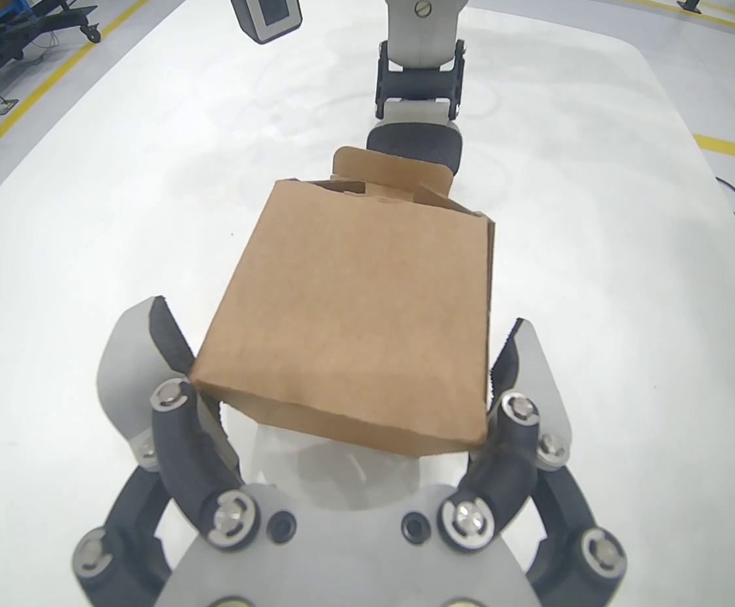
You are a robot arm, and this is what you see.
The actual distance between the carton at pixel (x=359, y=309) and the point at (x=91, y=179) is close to 26.5 centimeters.
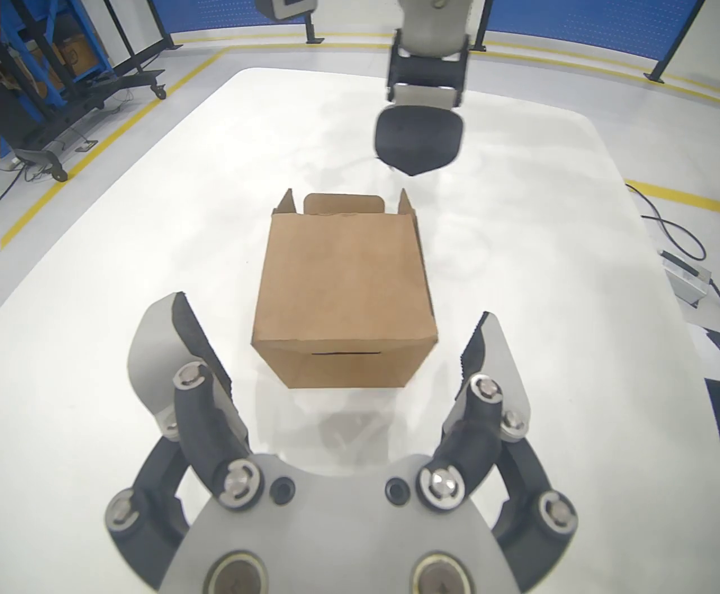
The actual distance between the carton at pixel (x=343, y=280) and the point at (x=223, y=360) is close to 11.9 centimeters.
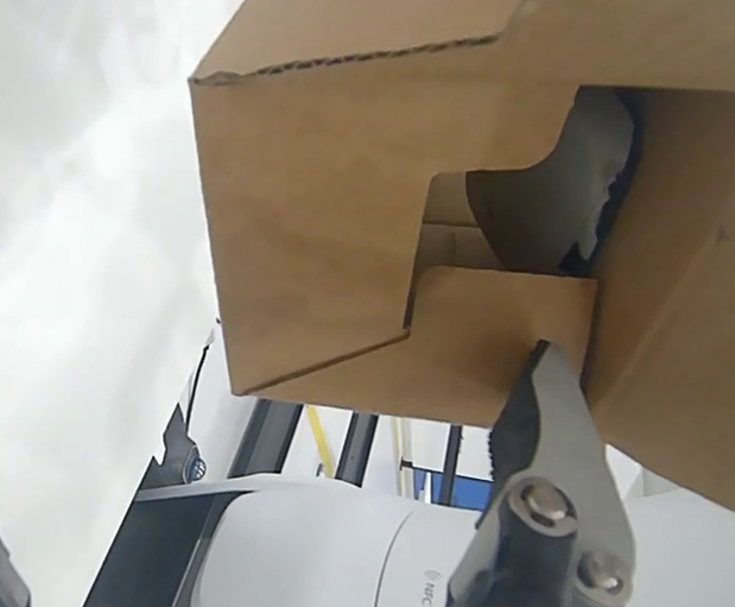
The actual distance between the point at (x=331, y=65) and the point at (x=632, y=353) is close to 7.5 centimeters.
